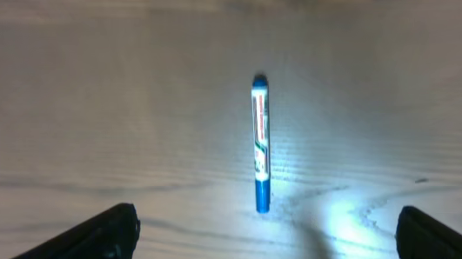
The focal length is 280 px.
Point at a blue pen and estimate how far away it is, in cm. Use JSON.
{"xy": [260, 118], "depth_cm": 27.8}
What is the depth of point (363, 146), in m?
0.288
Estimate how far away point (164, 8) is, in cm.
28.0
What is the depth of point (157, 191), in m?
0.328
